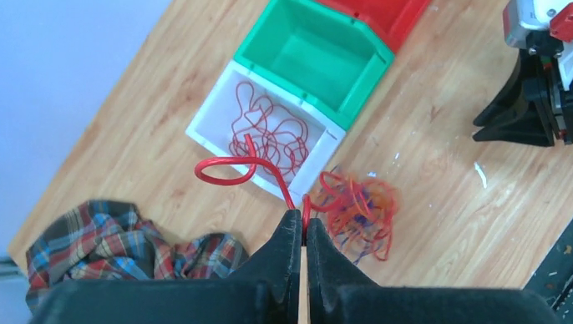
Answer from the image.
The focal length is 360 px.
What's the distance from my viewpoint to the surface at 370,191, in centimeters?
48.2
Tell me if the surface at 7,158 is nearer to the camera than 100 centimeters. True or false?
true
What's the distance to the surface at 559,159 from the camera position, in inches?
16.4
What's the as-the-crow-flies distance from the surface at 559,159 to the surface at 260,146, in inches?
15.4
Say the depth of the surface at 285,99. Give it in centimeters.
46.8
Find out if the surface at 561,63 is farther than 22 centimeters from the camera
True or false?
true
